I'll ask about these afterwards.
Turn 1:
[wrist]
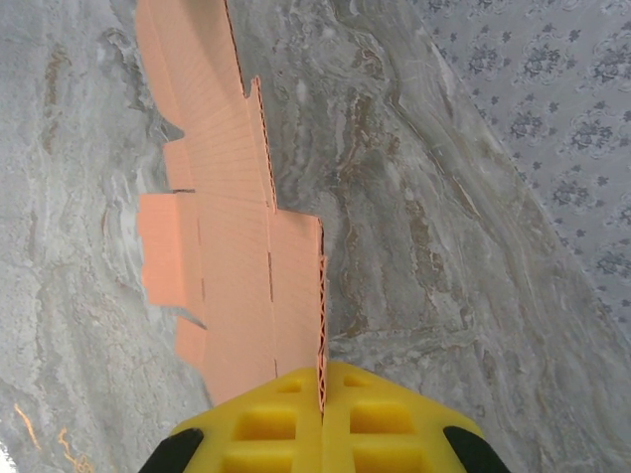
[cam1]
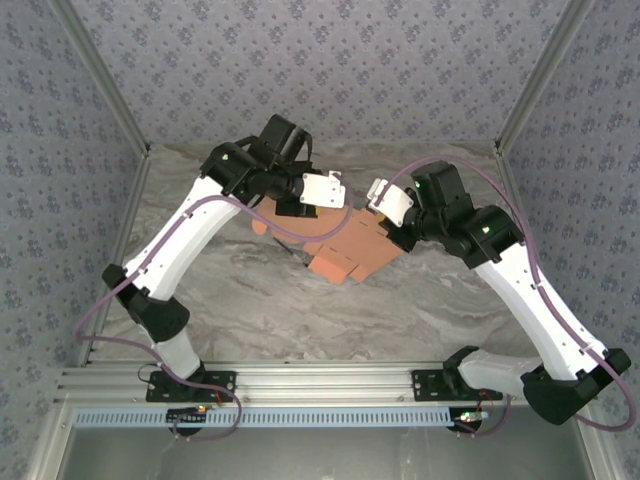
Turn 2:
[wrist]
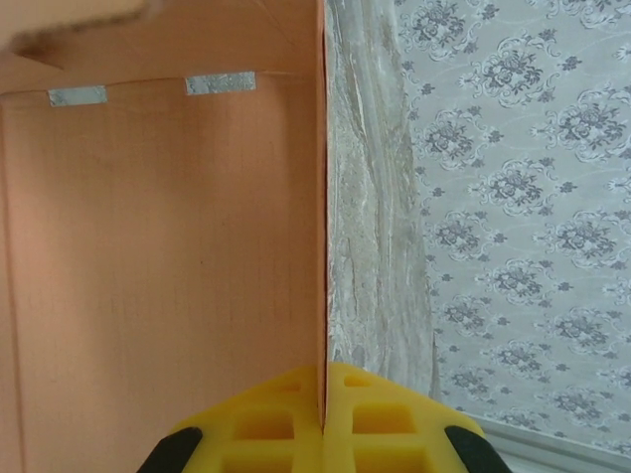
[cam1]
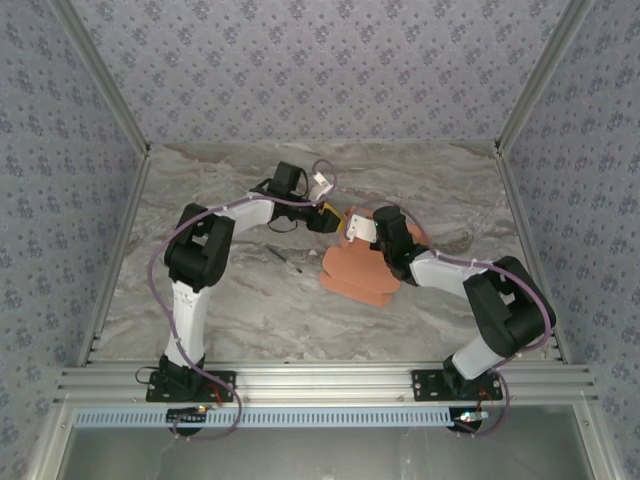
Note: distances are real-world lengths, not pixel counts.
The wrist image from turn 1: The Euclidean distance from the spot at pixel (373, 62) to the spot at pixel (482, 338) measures 394 millimetres.
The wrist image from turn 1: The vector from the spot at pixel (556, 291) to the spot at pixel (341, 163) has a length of 349 millimetres.
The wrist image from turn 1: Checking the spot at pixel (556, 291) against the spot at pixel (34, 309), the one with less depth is the spot at pixel (34, 309).
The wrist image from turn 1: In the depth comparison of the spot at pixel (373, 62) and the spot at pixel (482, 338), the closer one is the spot at pixel (482, 338).
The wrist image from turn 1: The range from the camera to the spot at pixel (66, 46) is 403 millimetres.
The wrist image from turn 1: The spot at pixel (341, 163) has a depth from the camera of 473 millimetres.
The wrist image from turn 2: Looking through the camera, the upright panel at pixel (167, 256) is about 147 millimetres away.
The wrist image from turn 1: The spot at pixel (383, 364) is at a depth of 418 millimetres.
